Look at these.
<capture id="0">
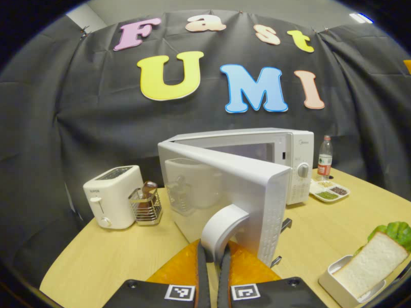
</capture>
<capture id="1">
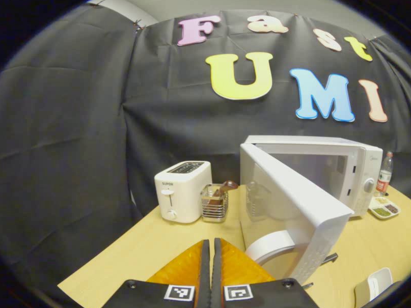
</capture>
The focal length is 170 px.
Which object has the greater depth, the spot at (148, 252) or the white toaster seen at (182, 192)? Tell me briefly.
The white toaster seen at (182, 192) is the more distant one.
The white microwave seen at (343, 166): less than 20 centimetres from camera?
No.
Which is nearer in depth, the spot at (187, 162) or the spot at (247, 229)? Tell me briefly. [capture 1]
Looks like the spot at (247, 229).
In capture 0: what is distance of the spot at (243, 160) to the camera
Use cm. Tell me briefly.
Somewhere near 14.2 centimetres.
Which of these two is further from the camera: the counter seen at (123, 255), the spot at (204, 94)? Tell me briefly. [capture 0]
I think the spot at (204, 94).
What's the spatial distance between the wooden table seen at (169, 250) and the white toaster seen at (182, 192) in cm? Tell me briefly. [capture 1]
Estimated: 19.8 centimetres.
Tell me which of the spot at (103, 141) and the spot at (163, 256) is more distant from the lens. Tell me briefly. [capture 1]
The spot at (103, 141) is deeper.
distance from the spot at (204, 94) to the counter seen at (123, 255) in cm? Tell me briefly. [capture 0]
Close to 82.5 centimetres.
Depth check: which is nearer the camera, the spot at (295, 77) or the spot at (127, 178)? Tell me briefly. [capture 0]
Going with the spot at (127, 178).
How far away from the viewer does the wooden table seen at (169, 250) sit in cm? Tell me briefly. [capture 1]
Roughly 35.7 centimetres from the viewpoint.
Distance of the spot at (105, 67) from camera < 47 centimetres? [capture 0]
No.
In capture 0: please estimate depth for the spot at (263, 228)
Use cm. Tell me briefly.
About 10.3 centimetres from the camera.
